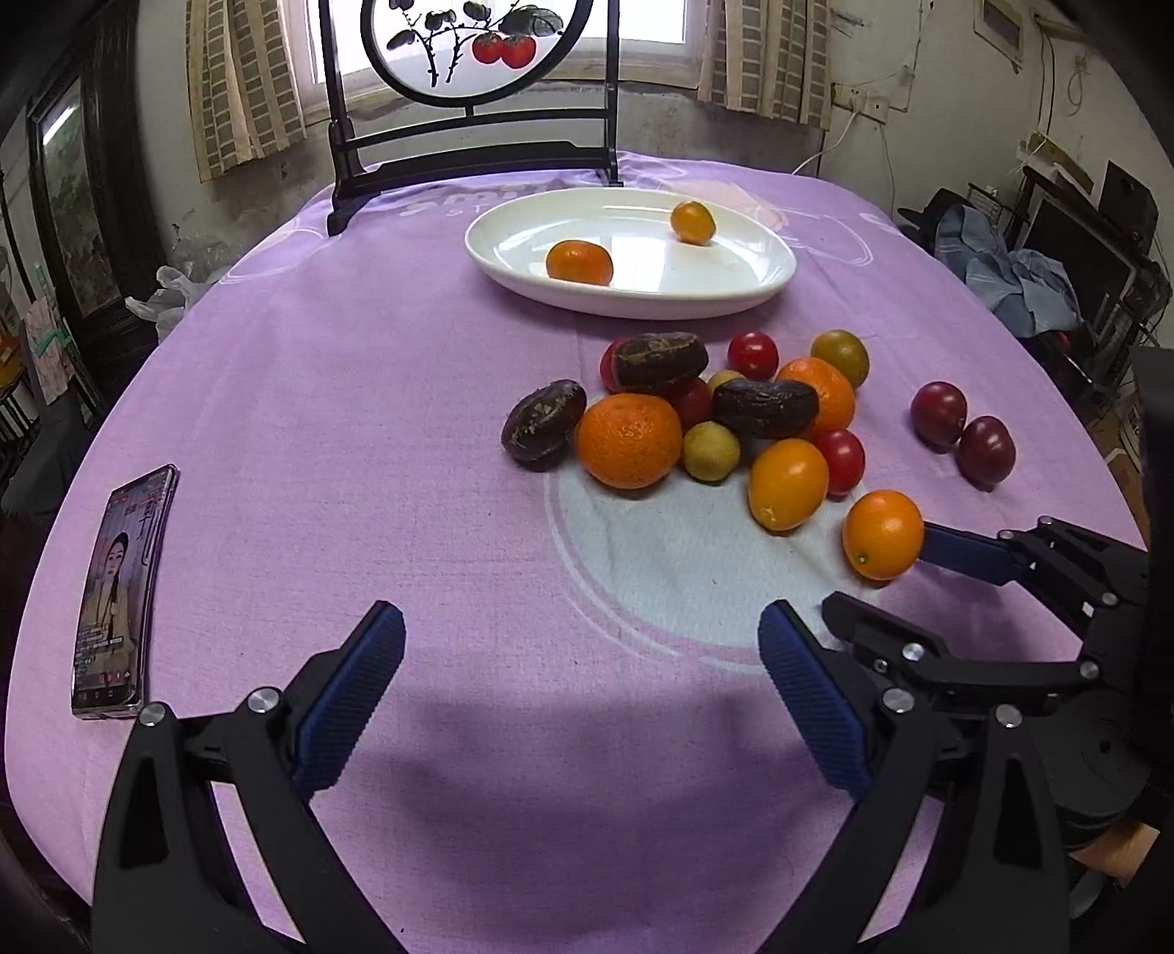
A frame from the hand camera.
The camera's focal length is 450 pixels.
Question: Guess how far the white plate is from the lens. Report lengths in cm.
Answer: Around 30.7 cm.

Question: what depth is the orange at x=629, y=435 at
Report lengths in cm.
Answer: The depth is 17.6 cm.

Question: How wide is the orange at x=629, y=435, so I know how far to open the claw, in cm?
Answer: 4.3 cm

